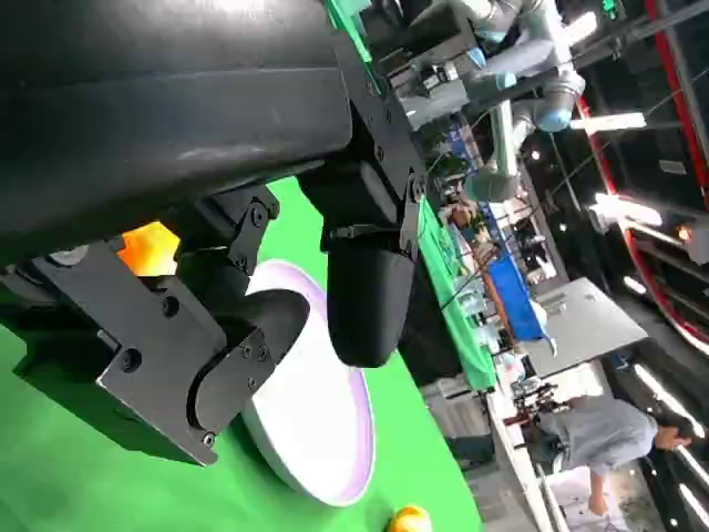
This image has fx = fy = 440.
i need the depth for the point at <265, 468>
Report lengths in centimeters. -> 27.5
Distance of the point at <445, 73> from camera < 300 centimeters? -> Yep.
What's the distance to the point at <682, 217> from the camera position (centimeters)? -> 458.4
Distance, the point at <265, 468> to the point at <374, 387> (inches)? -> 10.8
